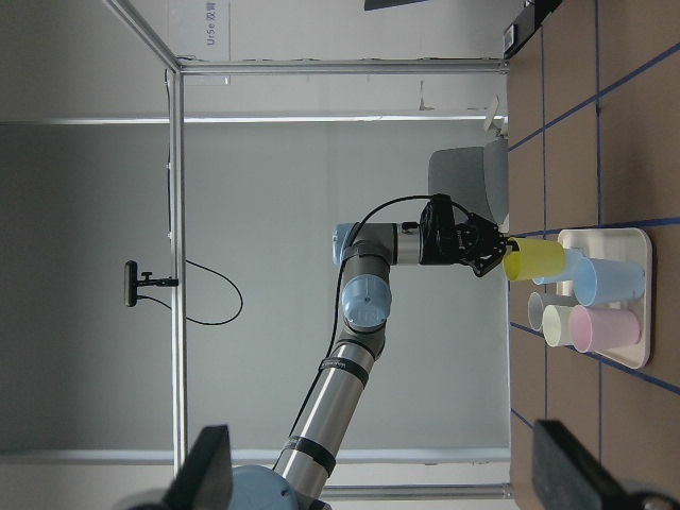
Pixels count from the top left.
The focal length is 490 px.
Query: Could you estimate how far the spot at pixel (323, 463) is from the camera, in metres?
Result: 0.66
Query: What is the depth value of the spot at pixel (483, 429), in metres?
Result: 2.58
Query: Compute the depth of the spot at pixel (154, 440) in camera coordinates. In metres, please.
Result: 2.58
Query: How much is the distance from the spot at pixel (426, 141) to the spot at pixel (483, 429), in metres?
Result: 1.53
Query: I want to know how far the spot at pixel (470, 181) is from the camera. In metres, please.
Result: 2.18
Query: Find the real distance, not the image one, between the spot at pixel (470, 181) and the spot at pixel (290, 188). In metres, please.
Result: 0.91
